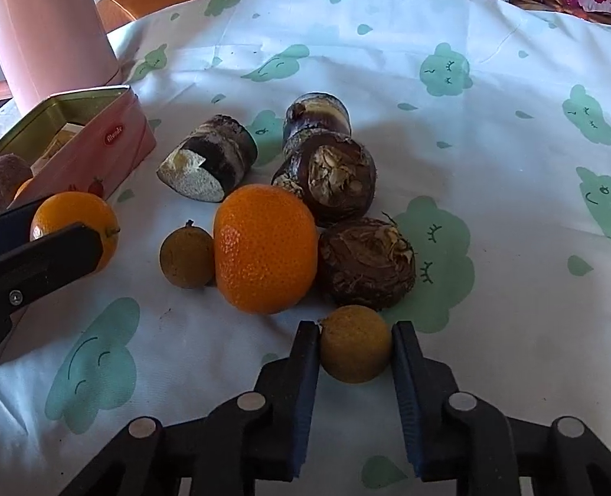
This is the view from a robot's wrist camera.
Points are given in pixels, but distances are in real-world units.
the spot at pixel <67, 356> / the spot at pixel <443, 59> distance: 0.330 m
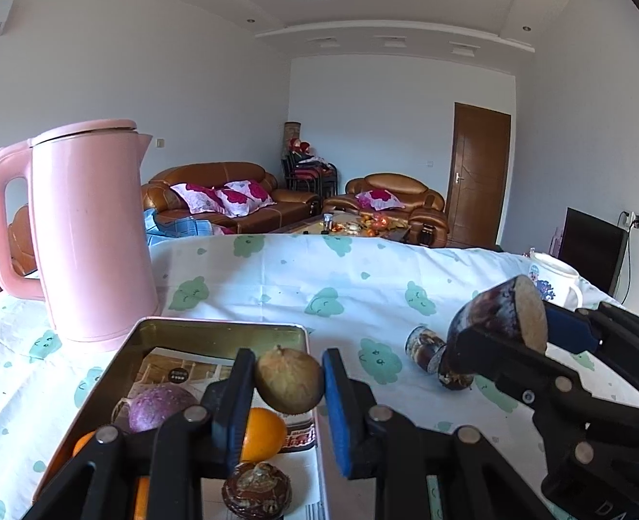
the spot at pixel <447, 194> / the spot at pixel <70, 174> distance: 4.457 m
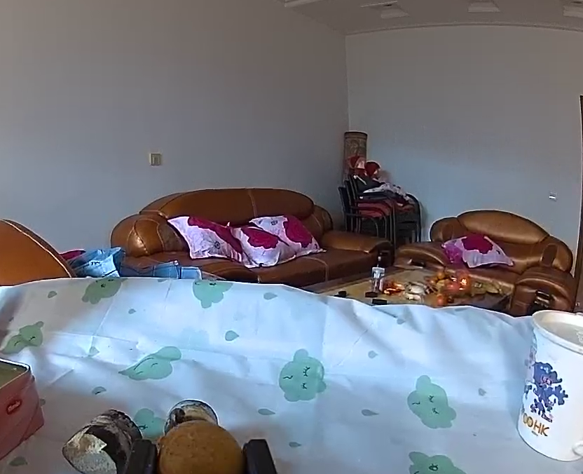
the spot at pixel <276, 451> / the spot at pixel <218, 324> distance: 0.185 m
